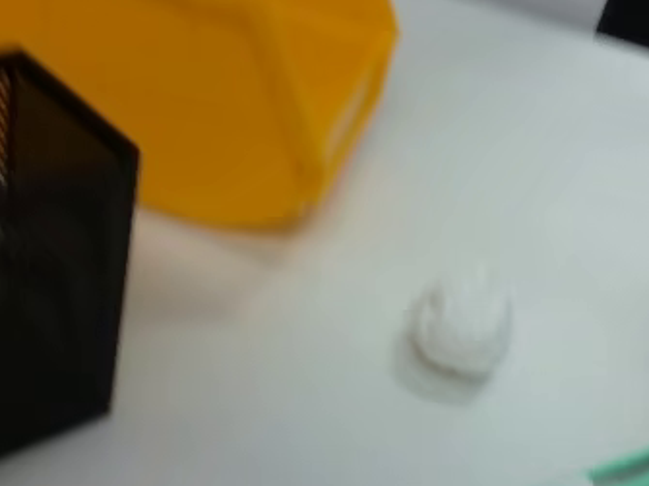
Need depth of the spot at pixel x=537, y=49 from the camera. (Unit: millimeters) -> ~755 millimeters.
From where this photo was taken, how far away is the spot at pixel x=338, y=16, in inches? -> ~22.7 inches.
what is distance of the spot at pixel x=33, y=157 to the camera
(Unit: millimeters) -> ~397 millimeters.
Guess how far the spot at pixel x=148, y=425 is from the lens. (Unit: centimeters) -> ~41.4 centimeters.
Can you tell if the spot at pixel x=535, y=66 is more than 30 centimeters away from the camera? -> Yep.
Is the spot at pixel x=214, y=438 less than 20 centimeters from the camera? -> Nope.
